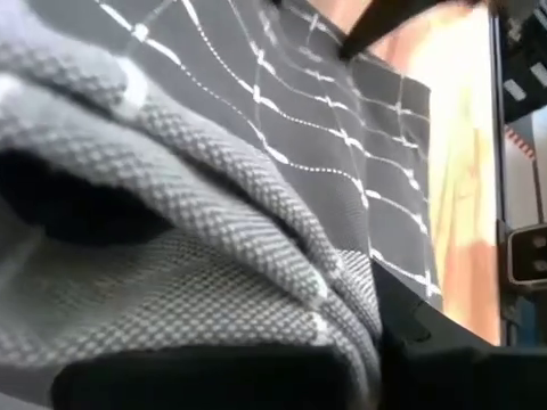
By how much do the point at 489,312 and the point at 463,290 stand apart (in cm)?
3.0

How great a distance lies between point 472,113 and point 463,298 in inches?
7.11

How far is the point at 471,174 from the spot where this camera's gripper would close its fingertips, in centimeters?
22.5

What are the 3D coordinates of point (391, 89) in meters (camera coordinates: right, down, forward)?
(0.081, -0.080, 0.247)

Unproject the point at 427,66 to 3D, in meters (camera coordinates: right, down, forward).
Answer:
(0.131, -0.117, 0.300)

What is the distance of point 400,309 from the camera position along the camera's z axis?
6.8 cm

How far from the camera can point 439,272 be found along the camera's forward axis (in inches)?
8.72

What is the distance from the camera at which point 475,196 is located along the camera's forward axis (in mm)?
275

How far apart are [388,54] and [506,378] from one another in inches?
11.06

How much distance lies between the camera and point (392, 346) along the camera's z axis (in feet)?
0.199

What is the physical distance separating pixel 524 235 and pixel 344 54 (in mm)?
181

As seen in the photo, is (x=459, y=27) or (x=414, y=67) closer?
(x=414, y=67)

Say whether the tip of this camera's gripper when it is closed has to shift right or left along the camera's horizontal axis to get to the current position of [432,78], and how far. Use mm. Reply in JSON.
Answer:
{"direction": "right", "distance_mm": 112}

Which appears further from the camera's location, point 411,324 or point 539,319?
point 539,319

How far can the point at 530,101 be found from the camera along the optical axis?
579 millimetres

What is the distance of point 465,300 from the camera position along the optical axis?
0.226 meters

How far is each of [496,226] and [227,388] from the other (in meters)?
0.301

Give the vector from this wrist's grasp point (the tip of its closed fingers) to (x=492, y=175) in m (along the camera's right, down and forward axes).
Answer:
(0.168, -0.045, 0.193)

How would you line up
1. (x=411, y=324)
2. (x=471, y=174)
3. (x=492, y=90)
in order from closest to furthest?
(x=411, y=324)
(x=471, y=174)
(x=492, y=90)

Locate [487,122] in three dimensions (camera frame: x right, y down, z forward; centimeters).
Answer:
(20.2, -7.8, 32.9)

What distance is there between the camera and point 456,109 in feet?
0.996

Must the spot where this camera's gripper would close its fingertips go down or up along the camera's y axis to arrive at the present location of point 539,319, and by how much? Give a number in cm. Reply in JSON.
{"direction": "down", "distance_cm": 5.5}

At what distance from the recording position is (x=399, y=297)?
7.2cm

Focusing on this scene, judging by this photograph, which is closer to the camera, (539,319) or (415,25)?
(539,319)

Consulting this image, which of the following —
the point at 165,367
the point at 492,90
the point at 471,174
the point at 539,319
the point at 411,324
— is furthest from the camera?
the point at 492,90

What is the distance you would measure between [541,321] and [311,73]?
8.51 inches

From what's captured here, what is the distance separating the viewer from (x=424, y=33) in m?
0.318
